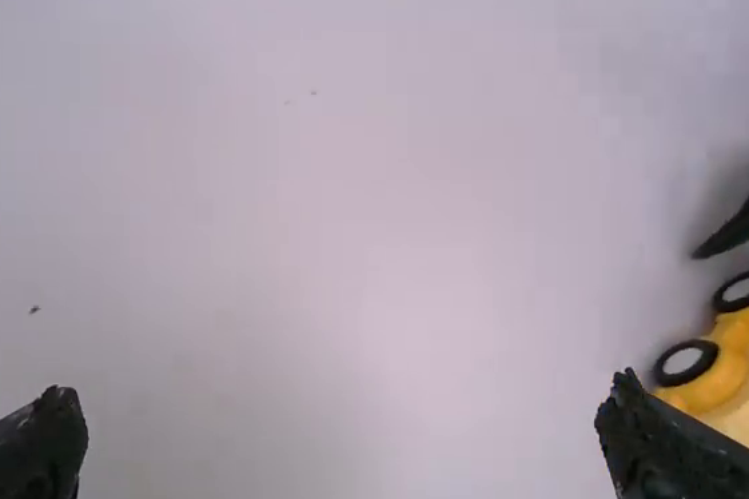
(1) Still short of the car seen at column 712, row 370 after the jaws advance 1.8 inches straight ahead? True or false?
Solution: True
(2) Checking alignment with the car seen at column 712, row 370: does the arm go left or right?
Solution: Right
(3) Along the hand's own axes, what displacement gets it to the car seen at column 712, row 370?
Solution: 6.0 inches right; 2.8 inches down; 3.6 inches forward
